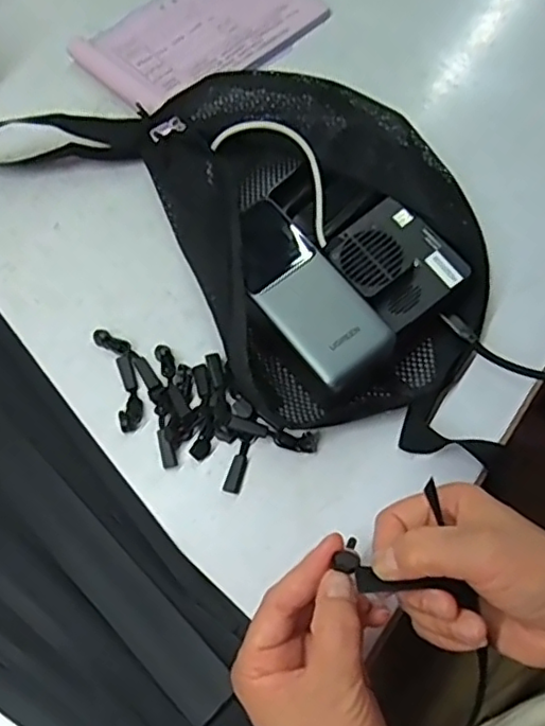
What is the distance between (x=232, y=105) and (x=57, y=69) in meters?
0.161

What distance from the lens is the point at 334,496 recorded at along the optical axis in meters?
0.392

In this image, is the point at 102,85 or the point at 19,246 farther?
the point at 102,85

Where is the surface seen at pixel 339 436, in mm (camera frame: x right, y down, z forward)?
(42, 46, 407)

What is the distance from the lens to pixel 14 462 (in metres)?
0.387

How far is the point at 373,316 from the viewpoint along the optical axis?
0.387m

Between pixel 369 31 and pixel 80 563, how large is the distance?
46.8cm

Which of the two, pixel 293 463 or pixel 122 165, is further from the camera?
pixel 122 165

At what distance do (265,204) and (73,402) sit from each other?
0.574 feet

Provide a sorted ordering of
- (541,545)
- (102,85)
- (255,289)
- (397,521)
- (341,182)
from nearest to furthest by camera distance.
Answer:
(541,545) < (397,521) < (255,289) < (341,182) < (102,85)

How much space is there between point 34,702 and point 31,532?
0.294ft

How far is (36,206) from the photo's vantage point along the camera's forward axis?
1.561ft

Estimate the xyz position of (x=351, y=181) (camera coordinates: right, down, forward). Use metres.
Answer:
(0.054, -0.123, 0.451)

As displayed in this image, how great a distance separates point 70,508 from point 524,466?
0.949m

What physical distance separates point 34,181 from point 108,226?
6.9 centimetres

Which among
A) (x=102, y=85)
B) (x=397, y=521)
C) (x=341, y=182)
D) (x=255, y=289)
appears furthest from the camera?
(x=102, y=85)

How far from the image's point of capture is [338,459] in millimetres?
402

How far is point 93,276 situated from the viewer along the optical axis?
451 mm

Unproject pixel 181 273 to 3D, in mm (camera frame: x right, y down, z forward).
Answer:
(-63, -61, 454)

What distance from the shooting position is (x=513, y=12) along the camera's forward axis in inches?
22.61

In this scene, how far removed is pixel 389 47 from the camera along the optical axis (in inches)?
21.49

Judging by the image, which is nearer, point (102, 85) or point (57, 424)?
point (57, 424)

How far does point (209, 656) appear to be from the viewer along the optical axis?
13.37 inches
